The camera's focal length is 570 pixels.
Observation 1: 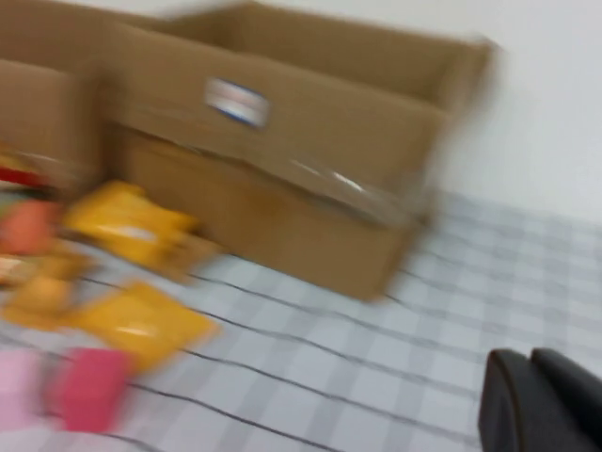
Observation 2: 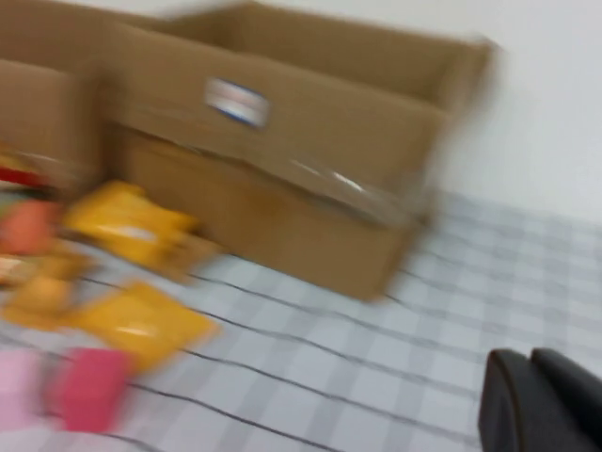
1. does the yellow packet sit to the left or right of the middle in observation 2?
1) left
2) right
1
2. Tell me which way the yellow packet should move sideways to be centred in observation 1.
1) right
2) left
1
